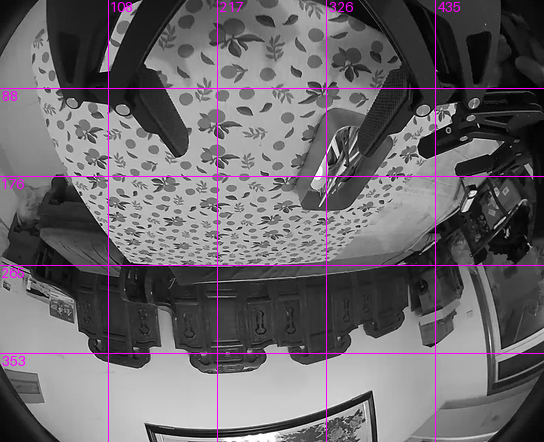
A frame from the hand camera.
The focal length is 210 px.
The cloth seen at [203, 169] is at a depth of 36.8cm.
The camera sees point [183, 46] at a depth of 18.2cm.
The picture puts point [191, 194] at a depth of 41.8cm.
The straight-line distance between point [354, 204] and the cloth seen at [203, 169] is 39.2cm.
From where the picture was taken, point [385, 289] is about 165.2cm away.
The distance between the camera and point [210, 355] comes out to 110.7cm.
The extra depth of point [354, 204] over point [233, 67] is 31.5cm.
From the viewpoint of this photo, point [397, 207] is 60.2cm away.
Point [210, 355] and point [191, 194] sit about 123.0cm from each other.
